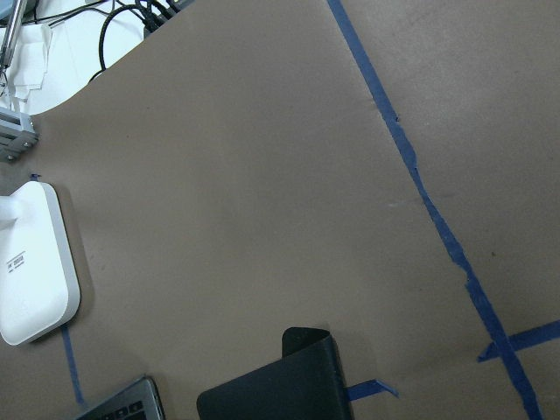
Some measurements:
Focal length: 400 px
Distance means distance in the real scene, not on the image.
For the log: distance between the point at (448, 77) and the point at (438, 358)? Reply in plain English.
~0.206 meters

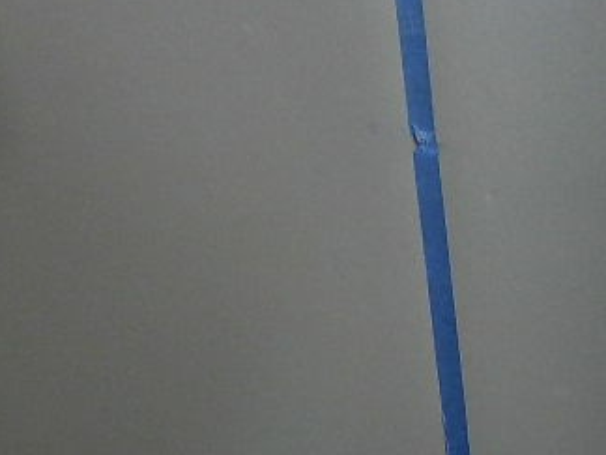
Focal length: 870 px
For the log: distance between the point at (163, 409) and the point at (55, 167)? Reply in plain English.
~0.108 meters

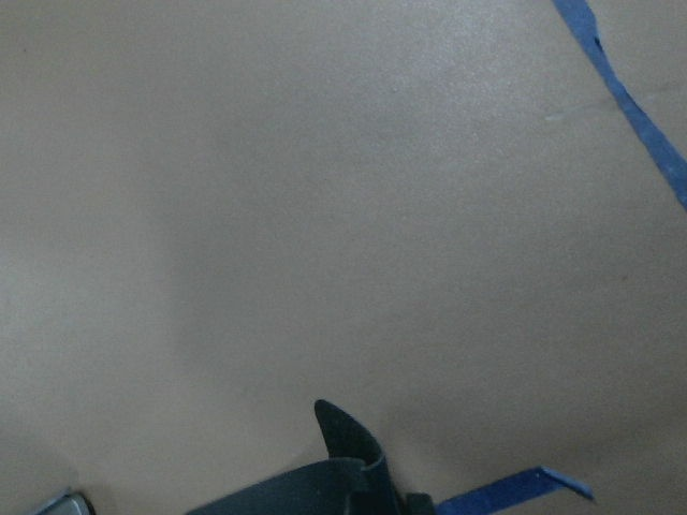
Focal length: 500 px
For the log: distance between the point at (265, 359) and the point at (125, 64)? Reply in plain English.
~0.175 meters

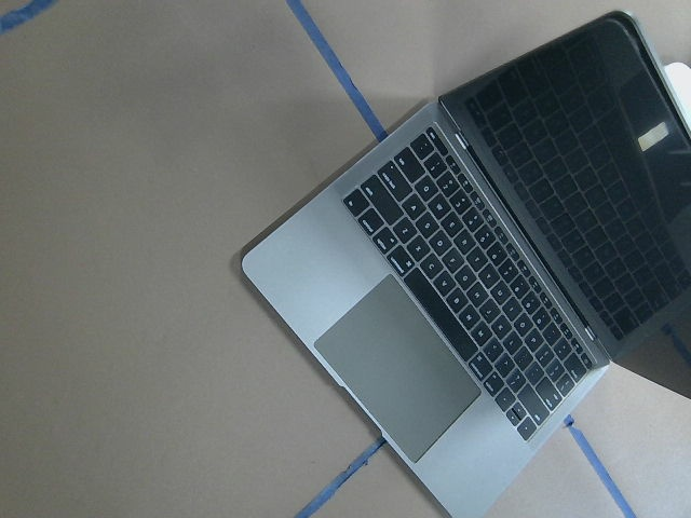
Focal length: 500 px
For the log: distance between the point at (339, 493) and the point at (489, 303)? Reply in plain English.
~0.201 meters

